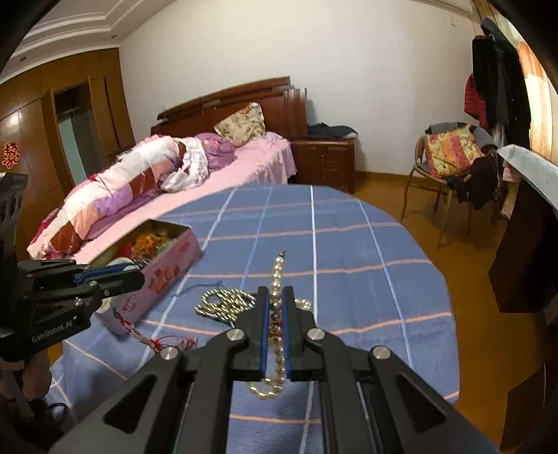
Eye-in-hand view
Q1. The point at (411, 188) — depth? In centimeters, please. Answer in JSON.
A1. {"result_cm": 169.3}

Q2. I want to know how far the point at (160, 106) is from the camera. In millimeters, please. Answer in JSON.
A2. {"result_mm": 2175}

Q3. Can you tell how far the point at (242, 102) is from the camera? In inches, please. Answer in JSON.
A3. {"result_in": 68.3}

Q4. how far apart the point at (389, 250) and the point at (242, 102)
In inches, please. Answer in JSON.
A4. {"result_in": 79.8}

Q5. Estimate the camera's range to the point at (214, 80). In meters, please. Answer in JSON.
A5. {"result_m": 1.820}

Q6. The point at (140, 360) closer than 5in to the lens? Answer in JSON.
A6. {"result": false}

